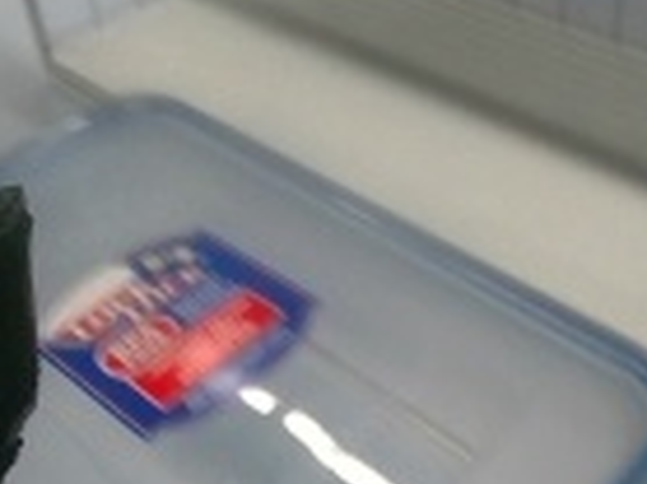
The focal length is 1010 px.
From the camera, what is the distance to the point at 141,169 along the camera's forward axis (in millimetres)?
272

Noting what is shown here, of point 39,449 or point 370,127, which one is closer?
point 39,449

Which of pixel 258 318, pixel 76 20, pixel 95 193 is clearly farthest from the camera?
pixel 76 20

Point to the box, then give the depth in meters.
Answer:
(328, 430), 0.200 meters

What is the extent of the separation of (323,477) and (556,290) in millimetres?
134

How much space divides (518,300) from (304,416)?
0.055 meters

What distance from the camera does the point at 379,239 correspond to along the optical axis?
0.789ft

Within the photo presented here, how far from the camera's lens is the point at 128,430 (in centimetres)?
20.3

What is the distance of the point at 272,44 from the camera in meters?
0.426

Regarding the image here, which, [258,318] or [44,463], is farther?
[258,318]

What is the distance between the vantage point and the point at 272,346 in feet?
0.712

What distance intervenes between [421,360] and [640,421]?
4.5 centimetres

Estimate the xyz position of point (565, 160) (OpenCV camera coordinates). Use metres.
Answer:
(0.084, -0.029, 0.350)

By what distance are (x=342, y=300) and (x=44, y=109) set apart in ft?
0.800

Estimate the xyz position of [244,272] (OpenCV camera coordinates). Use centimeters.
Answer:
(-1.8, 0.7, 23.6)

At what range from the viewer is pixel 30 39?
47.1cm

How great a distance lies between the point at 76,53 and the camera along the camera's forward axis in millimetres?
435

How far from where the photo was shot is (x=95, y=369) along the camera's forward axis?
0.216 m
